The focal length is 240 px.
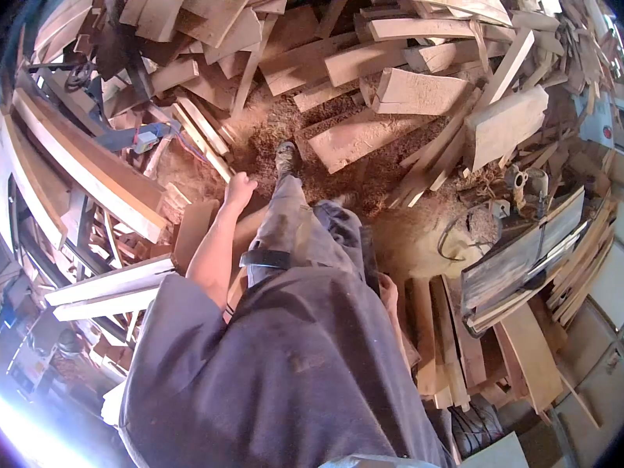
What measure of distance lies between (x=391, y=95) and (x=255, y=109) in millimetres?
716

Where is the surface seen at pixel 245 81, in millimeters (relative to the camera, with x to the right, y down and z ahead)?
(-304, -688, 904)

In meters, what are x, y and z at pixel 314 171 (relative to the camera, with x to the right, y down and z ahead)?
(0.013, -0.335, 1.261)

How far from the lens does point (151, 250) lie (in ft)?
4.58

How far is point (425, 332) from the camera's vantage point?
1281 millimetres

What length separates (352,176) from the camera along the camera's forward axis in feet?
4.43

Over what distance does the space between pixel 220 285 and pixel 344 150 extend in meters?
0.79

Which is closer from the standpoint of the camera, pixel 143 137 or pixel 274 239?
pixel 274 239

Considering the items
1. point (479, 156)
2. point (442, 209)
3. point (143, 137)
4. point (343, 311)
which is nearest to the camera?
point (343, 311)

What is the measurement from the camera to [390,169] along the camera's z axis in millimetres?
1300

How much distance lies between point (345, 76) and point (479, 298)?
3.900ft

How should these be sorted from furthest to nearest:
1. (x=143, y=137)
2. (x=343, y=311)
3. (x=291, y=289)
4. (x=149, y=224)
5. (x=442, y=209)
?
(x=442, y=209) > (x=143, y=137) > (x=149, y=224) > (x=291, y=289) > (x=343, y=311)

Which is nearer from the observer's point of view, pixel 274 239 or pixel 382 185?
pixel 274 239

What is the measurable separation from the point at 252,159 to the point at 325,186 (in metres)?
0.44

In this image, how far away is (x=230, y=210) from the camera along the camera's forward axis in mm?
500

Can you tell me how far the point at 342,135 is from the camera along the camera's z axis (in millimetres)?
942

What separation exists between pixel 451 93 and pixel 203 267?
1147mm

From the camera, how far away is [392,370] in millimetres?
268

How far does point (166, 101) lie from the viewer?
0.95m

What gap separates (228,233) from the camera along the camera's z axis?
0.47 metres

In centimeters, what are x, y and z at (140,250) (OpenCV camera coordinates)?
(-127.1, 13.4, 144.5)

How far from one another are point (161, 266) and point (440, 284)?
4.902 feet

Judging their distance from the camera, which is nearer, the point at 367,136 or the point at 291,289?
the point at 291,289
